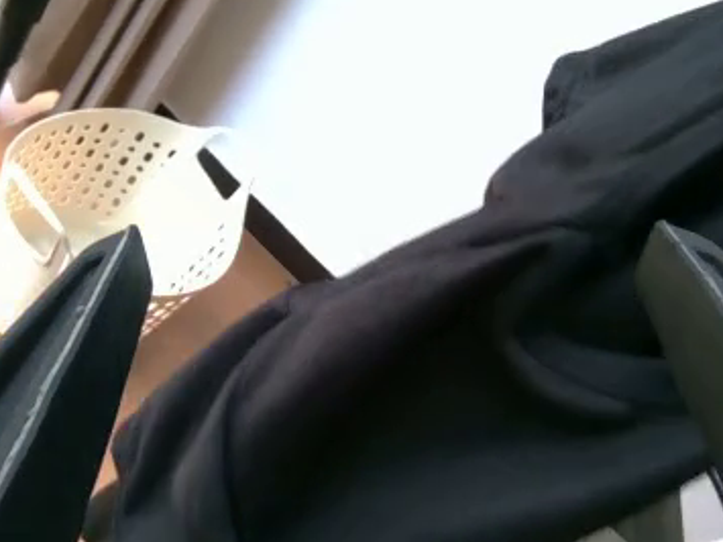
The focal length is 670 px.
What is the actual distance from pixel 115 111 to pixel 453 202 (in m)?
0.696

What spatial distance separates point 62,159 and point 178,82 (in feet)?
1.338

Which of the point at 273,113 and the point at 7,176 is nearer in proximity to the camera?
the point at 7,176

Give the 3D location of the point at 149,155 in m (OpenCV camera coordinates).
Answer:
(-0.396, -0.217, 1.225)

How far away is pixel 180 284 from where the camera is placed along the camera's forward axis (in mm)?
1213

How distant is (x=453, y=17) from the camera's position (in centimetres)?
121.8

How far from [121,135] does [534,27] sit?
0.766 metres

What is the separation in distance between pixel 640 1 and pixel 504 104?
11.31 inches

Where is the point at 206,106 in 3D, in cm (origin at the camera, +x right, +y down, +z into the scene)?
(-34.8, -37.0, 147.5)

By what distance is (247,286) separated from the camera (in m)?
1.539

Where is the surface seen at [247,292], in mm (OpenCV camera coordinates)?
(-266, 48, 1531)

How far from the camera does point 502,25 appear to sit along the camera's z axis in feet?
3.929

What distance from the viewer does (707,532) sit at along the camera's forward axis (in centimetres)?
158.1

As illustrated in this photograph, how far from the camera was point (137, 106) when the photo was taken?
139.7 centimetres

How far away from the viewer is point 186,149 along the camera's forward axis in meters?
1.221

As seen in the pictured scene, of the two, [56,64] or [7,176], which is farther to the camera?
[56,64]

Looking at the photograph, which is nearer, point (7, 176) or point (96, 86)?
point (7, 176)

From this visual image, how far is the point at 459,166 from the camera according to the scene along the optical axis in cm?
136.6

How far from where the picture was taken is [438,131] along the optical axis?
4.409 ft

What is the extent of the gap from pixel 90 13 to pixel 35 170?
0.340m

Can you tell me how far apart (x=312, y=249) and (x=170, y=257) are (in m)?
0.413
